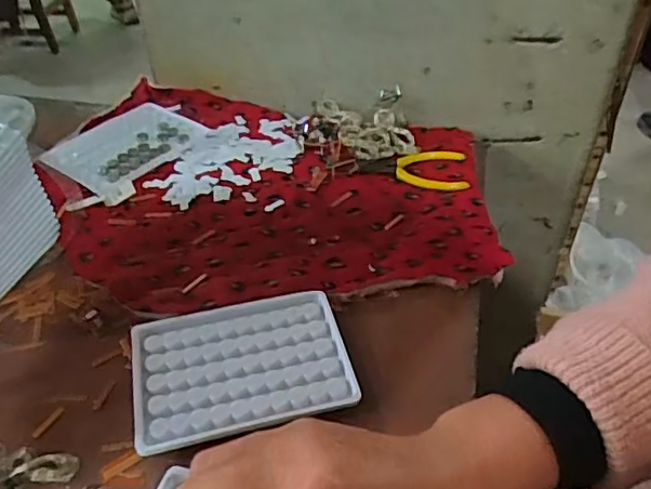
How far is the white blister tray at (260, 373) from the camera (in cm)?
38.4
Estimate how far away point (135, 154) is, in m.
0.567
